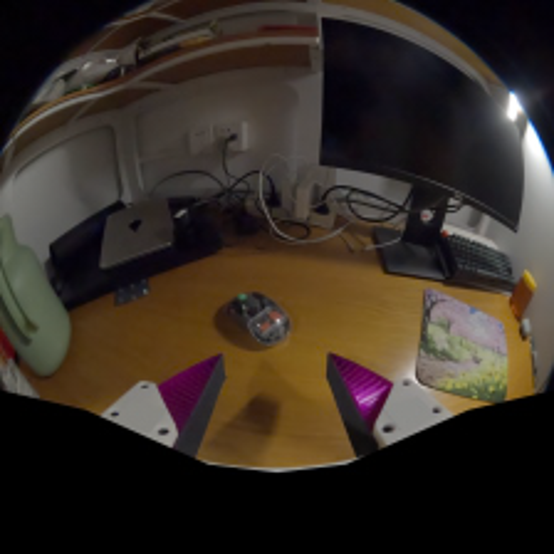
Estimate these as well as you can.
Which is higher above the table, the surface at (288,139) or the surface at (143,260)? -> surface at (288,139)
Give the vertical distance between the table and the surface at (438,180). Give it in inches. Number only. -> 8.0
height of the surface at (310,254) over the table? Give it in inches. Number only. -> 0.0
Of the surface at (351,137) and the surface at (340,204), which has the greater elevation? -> surface at (351,137)
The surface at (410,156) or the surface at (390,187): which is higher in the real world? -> surface at (410,156)
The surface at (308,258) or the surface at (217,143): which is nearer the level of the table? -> surface at (308,258)
